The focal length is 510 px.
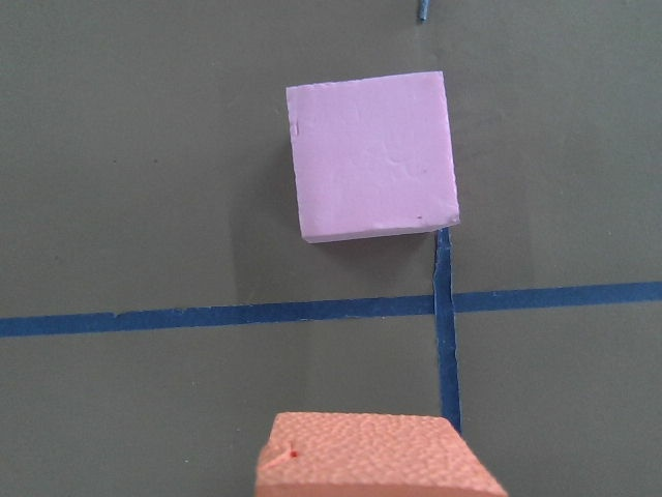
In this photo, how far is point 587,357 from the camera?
0.247 m

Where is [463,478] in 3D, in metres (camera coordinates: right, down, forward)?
(0.015, 0.040, 0.087)

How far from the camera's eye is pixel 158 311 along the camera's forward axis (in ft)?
0.795

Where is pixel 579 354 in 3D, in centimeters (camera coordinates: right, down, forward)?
(10.0, 5.2, 24.7)

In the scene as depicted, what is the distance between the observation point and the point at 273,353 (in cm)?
24.3

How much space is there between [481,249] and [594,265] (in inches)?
2.23

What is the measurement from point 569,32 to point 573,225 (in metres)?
0.097

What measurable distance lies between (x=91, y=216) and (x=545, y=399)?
0.238m

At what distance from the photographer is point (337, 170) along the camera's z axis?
0.610 feet

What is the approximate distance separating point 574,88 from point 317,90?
0.460ft

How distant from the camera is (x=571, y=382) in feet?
0.809

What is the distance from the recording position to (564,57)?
0.253m

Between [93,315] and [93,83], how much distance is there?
0.113 meters

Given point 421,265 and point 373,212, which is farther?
point 421,265

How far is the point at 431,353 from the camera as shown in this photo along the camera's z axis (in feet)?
0.805

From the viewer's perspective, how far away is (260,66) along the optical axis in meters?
0.249

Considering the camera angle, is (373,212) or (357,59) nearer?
(373,212)

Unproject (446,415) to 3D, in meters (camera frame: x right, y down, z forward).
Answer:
(0.035, 0.081, 0.245)

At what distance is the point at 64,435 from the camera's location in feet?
0.788

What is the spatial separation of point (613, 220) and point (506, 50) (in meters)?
0.100

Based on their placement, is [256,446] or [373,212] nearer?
[373,212]
